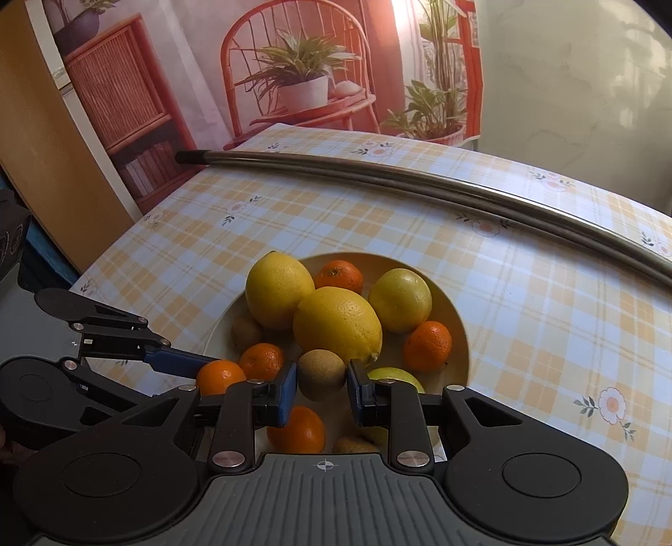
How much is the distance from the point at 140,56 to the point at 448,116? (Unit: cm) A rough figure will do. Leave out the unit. 97
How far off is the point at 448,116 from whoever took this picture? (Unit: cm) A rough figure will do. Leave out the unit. 91
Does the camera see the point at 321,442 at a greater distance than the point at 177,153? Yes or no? No.
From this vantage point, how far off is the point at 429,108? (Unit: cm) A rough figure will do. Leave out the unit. 87
